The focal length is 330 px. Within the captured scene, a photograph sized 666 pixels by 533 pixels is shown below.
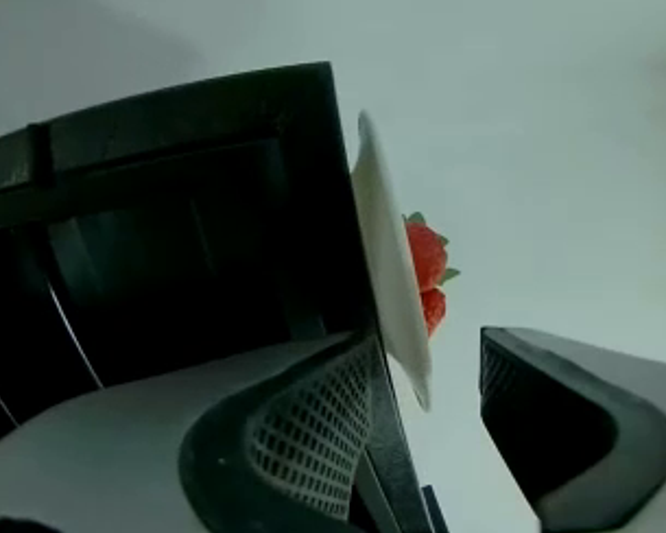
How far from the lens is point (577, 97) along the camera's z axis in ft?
2.367

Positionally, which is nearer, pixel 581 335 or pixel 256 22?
pixel 256 22

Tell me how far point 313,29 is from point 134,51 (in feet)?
1.148

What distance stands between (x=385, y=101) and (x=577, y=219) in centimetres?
65.9

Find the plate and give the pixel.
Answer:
(387, 247)

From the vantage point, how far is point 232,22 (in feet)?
1.629

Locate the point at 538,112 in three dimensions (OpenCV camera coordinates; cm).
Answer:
(57.9, -42.5, 75.0)

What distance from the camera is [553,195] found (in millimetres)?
787

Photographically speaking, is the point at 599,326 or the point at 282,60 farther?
the point at 599,326

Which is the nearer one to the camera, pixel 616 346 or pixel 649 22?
pixel 649 22

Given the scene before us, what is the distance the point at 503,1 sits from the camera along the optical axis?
44.3 centimetres

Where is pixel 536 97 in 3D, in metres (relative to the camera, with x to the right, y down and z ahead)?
(0.576, -0.474, 0.744)

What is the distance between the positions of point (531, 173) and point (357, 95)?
542mm

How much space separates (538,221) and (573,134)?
30.6 centimetres

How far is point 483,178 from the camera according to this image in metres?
0.810

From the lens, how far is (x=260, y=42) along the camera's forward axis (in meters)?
0.557

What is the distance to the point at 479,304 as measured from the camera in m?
0.846

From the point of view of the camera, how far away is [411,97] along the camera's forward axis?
0.783 m
